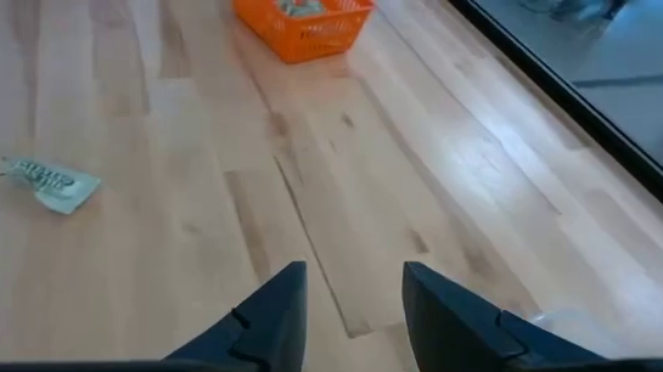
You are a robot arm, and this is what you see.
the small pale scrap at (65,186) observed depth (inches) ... 10.8
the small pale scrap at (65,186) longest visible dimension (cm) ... 6.2
